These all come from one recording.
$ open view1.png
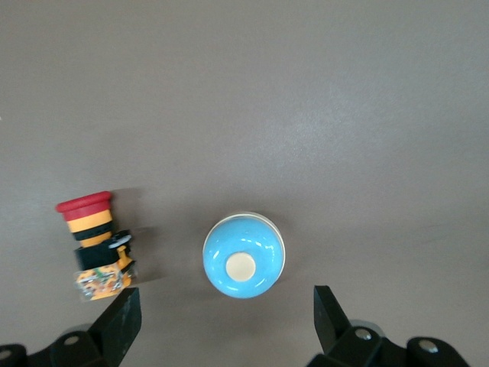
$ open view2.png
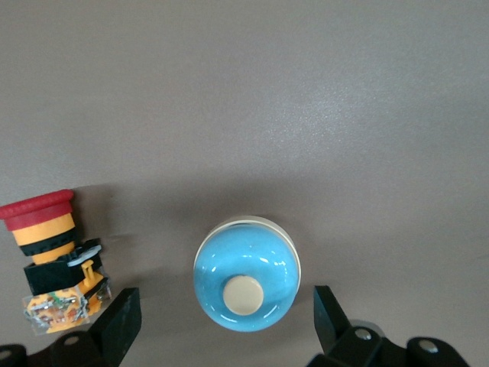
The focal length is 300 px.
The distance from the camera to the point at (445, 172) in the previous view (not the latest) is twenty-three centimetres.
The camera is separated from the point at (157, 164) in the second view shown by eighteen centimetres.
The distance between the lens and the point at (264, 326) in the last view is sixteen centimetres.
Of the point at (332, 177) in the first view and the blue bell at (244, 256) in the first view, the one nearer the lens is the blue bell at (244, 256) in the first view.
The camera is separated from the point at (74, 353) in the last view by ten centimetres.
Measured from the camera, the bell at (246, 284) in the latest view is fifteen centimetres away.
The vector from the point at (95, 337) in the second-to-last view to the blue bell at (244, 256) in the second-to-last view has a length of ten centimetres.
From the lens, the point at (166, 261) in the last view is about nineteen centimetres away.
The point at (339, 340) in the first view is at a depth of ten centimetres.
